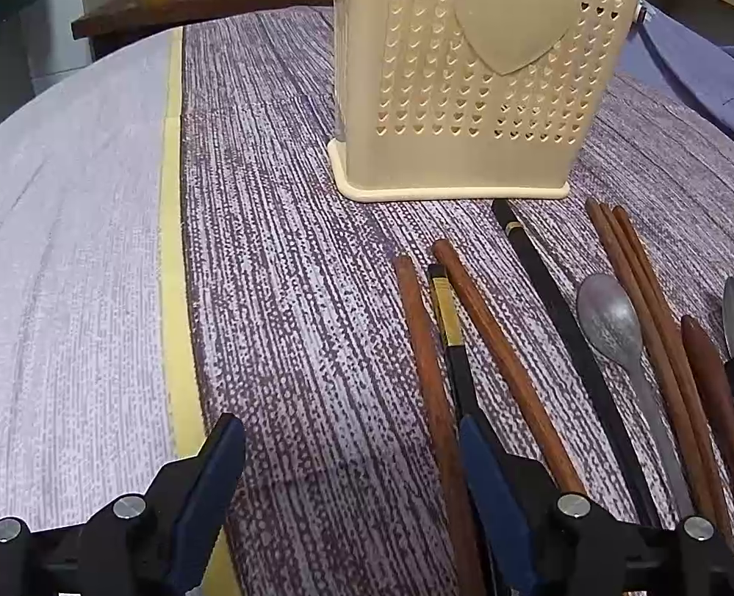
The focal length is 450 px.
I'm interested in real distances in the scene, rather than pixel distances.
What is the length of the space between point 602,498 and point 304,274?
139mm

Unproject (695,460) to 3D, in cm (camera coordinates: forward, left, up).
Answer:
(12.5, -12.1, -5.9)

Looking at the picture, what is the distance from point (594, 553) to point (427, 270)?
13.2 cm

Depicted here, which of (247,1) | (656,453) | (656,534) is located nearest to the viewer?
(656,534)

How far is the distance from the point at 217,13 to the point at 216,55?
0.378 m

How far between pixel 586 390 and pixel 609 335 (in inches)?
0.98

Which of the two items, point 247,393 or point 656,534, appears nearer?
point 656,534

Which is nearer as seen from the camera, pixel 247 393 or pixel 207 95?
pixel 247 393

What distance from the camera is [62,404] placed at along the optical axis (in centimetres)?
12.8

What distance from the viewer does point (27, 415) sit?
122 millimetres

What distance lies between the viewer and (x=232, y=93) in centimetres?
29.5

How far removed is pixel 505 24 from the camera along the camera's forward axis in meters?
0.153

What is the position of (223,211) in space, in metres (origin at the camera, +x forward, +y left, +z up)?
(0.201, 0.067, 0.041)

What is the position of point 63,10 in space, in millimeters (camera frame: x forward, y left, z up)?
(585, 578, 558)

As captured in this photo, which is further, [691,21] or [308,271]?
[691,21]

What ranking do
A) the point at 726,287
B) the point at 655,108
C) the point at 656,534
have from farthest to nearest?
the point at 655,108
the point at 726,287
the point at 656,534

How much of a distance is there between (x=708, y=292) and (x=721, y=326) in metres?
0.024

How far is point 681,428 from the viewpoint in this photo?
136mm

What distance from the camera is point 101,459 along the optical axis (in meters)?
0.118

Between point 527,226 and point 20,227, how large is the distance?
0.264 meters

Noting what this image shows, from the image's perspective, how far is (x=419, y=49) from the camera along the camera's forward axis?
0.159 meters

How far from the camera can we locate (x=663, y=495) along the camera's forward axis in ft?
0.399

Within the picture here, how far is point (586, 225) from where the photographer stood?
0.720 ft
